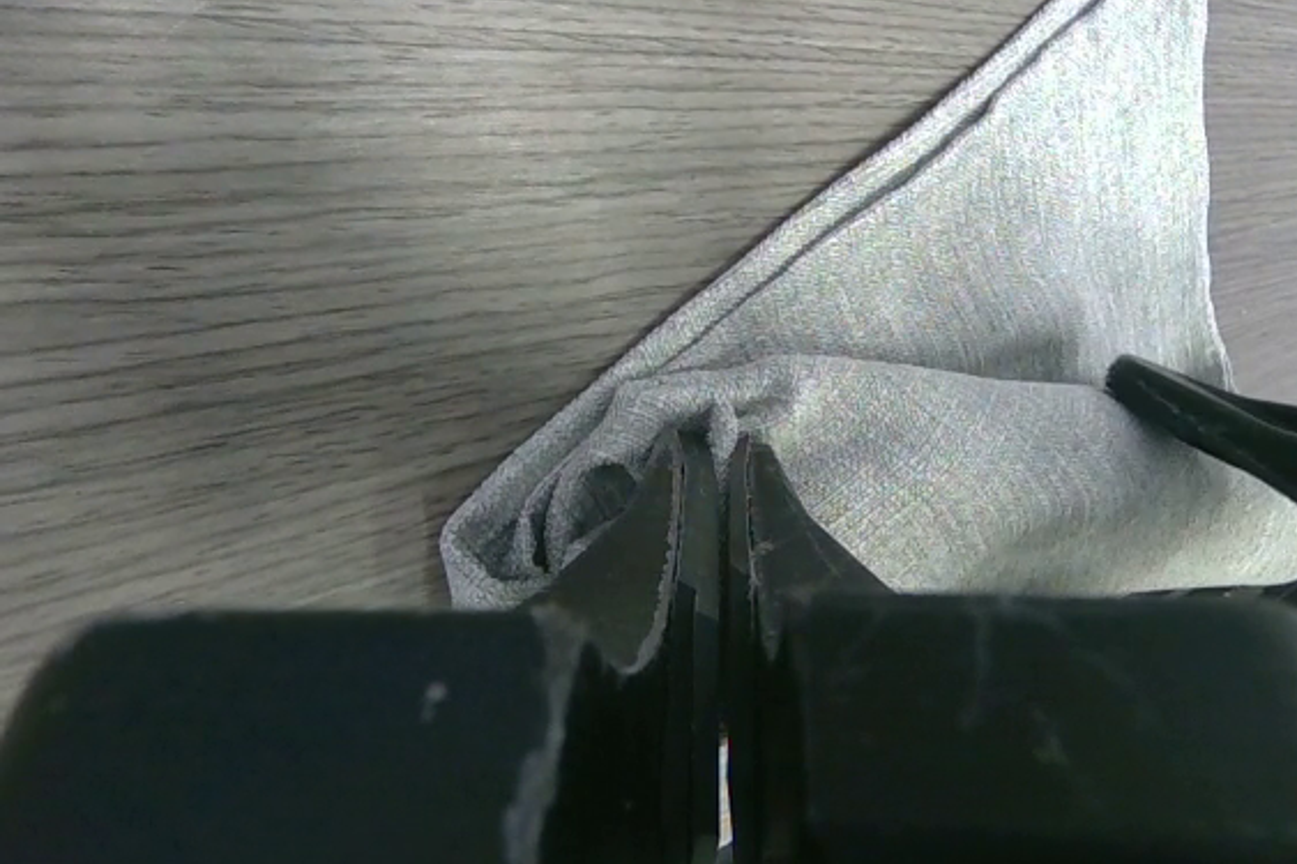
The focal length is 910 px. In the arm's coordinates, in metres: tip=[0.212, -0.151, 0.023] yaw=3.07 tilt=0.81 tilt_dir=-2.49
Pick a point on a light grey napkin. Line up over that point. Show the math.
Light grey napkin: at (918, 337)
Going straight down, the gripper lands at: (670, 424)
Error right in the picture ≈ 0.061 m
Error up in the picture ≈ 0.003 m
Picture right, in the arm's axes = (cos(yaw), sin(yaw)) = (cos(3.07), sin(3.07)) = (-0.997, 0.072)
Picture up, in the arm's axes = (-sin(yaw), cos(yaw)) = (-0.072, -0.997)
Move = error right × picture right + error up × picture up = 0.061 × (-0.997, 0.072) + 0.003 × (-0.072, -0.997) = (-0.061, 0.001) m
New position = tip + move = (0.212, -0.151) + (-0.061, 0.001) = (0.151, -0.150) m
Distance to move = √((-0.061)² + 0.001²) = 0.061 m
Already lined up (within 0.02 m)? 0.061 ≥ 0.02, so no
